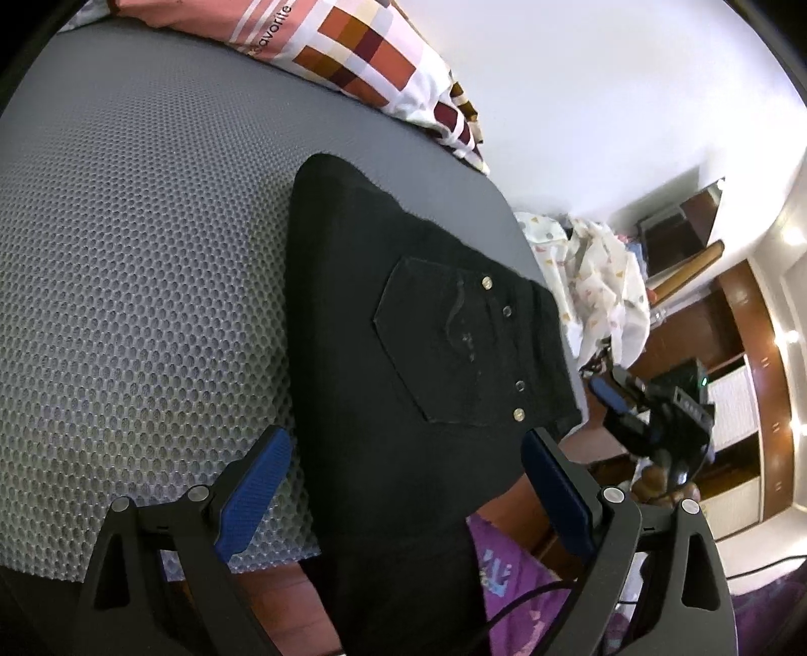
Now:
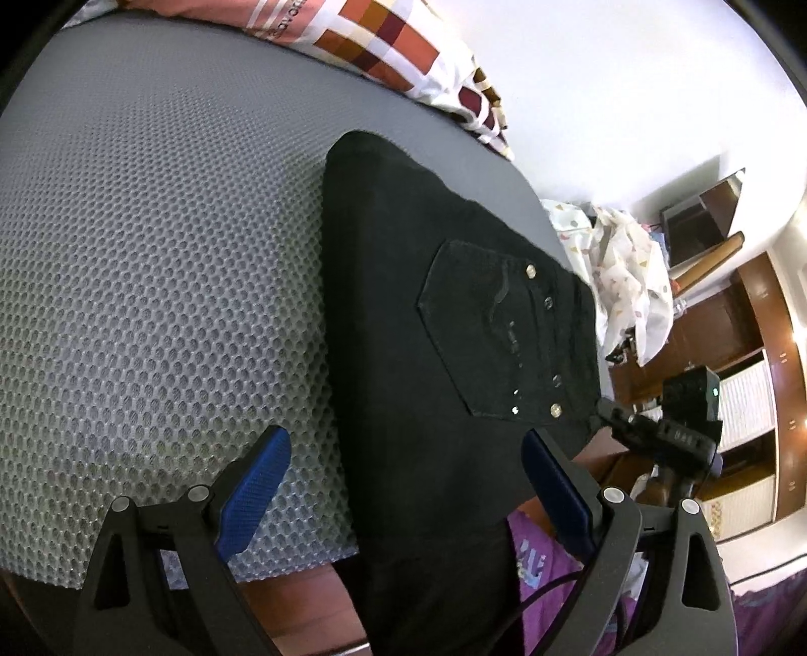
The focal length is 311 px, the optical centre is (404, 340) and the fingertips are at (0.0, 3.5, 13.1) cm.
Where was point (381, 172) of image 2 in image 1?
[340, 195]
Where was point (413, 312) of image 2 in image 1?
[368, 327]
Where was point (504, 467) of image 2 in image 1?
[463, 471]
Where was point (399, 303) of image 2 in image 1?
[356, 318]
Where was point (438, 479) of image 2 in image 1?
[398, 483]
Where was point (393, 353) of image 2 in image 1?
[350, 366]
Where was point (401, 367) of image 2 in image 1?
[355, 382]
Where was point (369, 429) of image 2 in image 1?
[329, 436]
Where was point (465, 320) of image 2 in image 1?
[421, 332]
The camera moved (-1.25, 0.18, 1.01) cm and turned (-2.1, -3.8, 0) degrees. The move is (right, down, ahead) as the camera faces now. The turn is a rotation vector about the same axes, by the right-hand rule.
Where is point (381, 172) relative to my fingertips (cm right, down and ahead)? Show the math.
In image 1: (340, 195)
Lens distortion: too large to triangulate
Depth ≈ 15.1 cm
Right of the camera ≈ -1.3 cm
Down from the camera ≈ -9.2 cm
Offset = (right, down, depth) - fingertips = (-1.3, -9.2, 15.1) - (0.0, 3.5, 13.1) = (-1.3, -12.7, 2.0) cm
Between the fingers? no
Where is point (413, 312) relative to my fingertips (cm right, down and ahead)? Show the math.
In image 1: (368, 327)
Lens distortion: small
Corrected for the turn = (368, 327) rotated by (2.1, 3.8, 0) degrees = (389, 316)
Shift in x = 389 - 413 = -24 px
Pixels from centre = 389 - 404 = -15 px
Depth = (focal length × move right - pixels from centre × move ahead) / shift = (311 × (-1.25) - (-15) × 1.01) / (-24) = (-388.75 - (-15.15)) / (-24) = -373.6 / (-24) = 15.6 cm
Right of the camera = (x - centre x) × depth / focal length = (413 - 404) × 15.6 / 311 = 0.5 cm
Down from the camera = (y - centre y) × depth / focal length = (312 - 340) × 15.6 / 311 = -1.4 cm
Offset = (right, down, depth) - fingertips = (0.5, -1.4, 15.6) - (0.0, 3.5, 13.1) = (0.5, -4.9, 2.5) cm
Between the fingers? no
